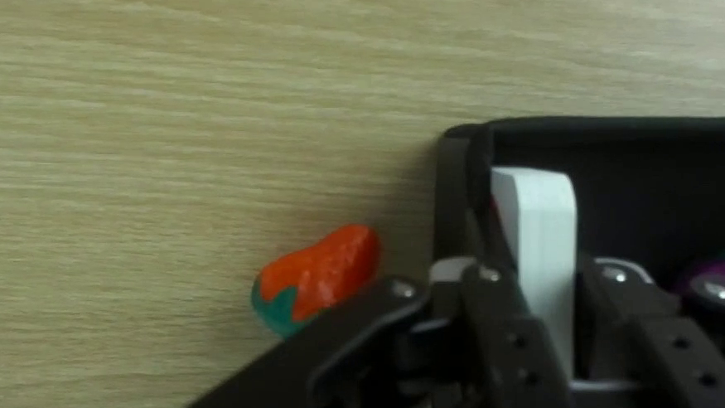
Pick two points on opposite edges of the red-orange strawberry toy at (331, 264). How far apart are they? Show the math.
Actual span ~ 5.0 cm
Edges: (259, 313), (376, 235)
Apparent span = sqrt((376 - 259)**2 + (313 - 235)**2) = 141 px
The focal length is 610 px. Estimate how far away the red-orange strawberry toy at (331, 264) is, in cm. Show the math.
Depth = focal length * actual span / apparent span = 610 * 5.0 / 141 = 21.6 cm
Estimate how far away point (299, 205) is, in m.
0.235
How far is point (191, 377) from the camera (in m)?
0.237
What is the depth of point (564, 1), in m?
0.236
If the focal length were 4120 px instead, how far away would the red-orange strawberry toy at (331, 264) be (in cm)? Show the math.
Depth = focal length * actual span / apparent span = 4120 * 5.0 / 141 = 146.1 cm
